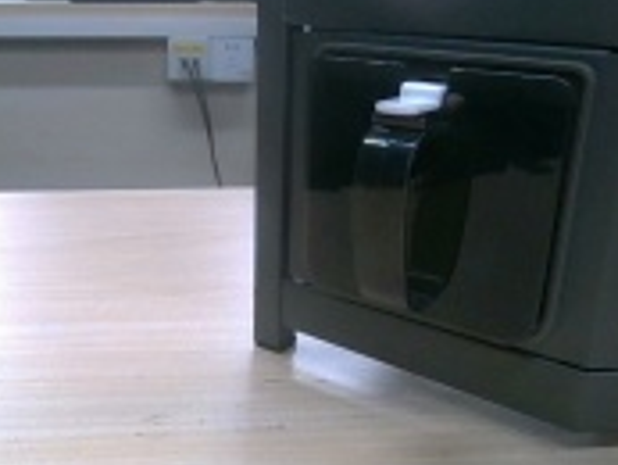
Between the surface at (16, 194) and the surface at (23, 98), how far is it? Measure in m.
1.169

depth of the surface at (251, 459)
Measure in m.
0.188

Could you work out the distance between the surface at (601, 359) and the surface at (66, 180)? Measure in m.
1.497

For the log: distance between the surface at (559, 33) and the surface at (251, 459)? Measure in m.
0.119

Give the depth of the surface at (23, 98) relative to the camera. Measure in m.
1.499

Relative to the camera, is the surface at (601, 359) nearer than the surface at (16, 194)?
yes

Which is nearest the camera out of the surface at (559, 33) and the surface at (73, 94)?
surface at (559, 33)

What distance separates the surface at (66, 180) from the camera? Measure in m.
1.567

